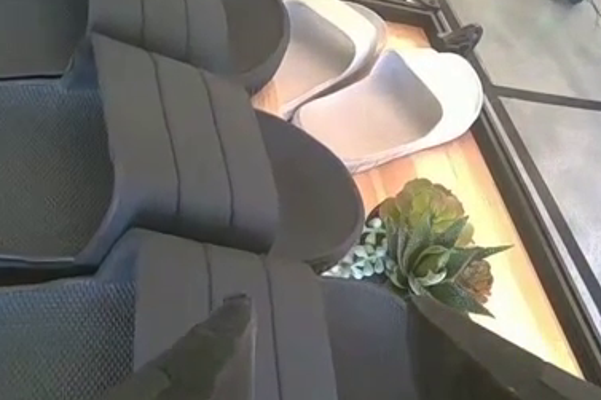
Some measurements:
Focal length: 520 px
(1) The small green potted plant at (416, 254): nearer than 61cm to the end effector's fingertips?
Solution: Yes.
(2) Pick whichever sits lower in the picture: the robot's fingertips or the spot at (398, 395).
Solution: The spot at (398, 395).
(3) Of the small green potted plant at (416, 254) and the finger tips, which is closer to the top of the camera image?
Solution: The small green potted plant at (416, 254).
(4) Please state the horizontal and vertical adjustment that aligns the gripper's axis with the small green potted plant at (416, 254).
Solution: 7.9cm right, 7.8cm down.
